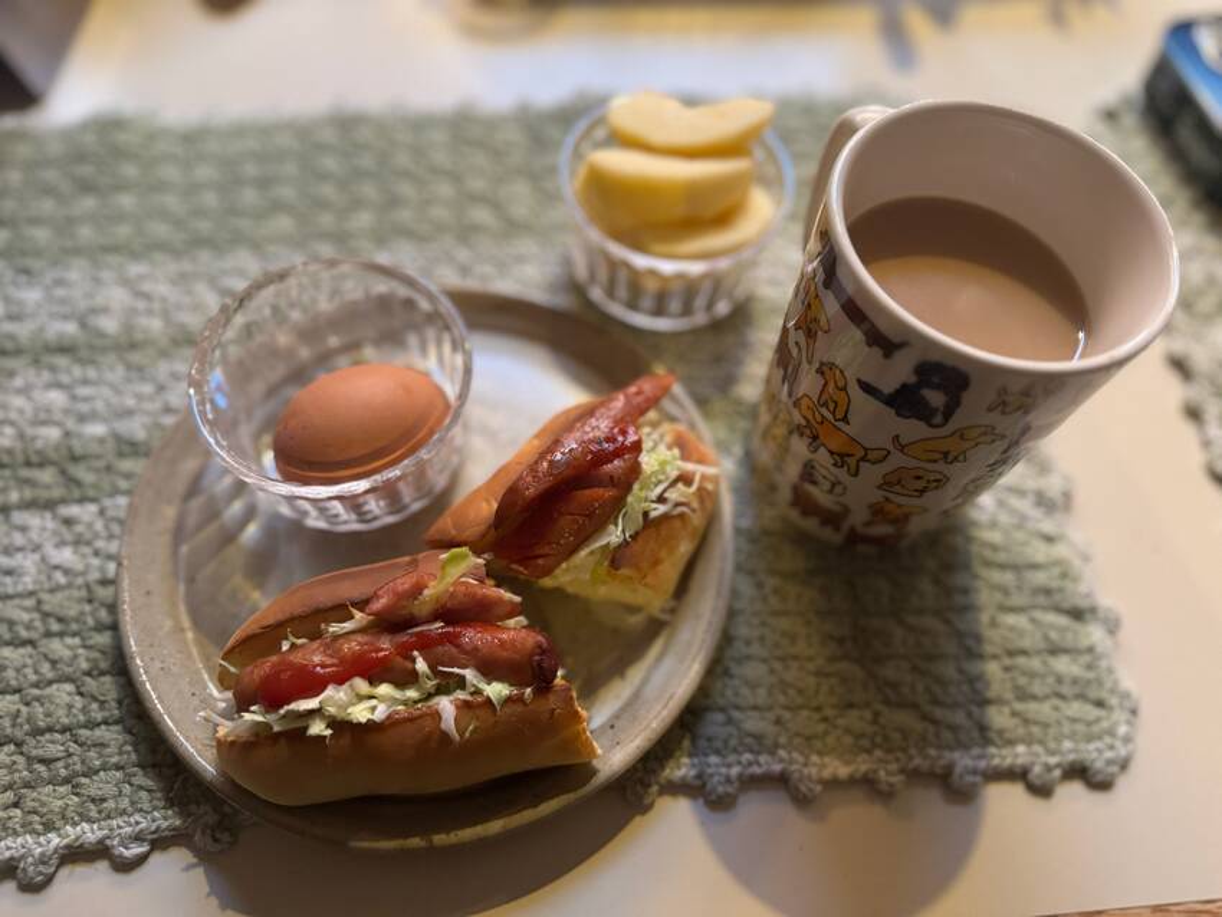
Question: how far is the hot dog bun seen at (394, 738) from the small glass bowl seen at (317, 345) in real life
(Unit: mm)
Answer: 161 millimetres.

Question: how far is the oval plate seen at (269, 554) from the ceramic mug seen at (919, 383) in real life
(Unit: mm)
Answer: 213 millimetres.

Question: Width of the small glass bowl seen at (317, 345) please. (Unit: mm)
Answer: 93 millimetres.

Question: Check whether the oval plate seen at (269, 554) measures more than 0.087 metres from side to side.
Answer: Yes.

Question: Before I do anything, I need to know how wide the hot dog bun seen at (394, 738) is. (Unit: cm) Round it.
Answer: 7 centimetres.

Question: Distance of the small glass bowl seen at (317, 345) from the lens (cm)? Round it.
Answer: 44 centimetres.

